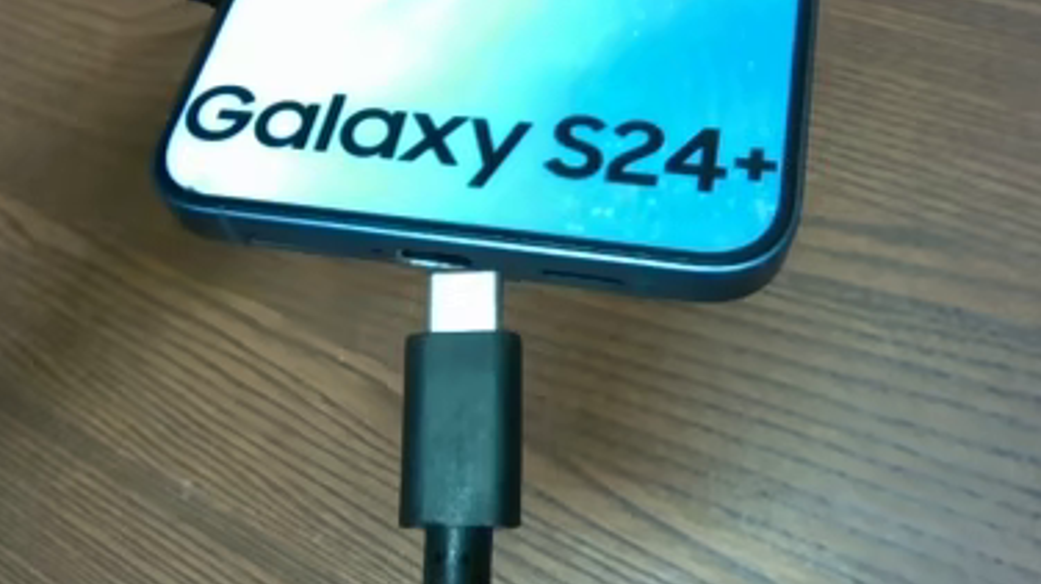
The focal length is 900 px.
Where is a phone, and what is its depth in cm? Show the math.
Position in the image: (496, 89)
Endpoints: (209, 38), (806, 85)
Size in pixels = √((806 - 209)² + (85 - 38)²) = 599 px
True size ≈ 7.3 cm
Distance = focal length × true size / size in pixels = 900 × 7.3 / 599 = 11.0 cm
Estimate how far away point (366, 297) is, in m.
0.338
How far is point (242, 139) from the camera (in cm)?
10.7
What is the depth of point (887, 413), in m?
0.281
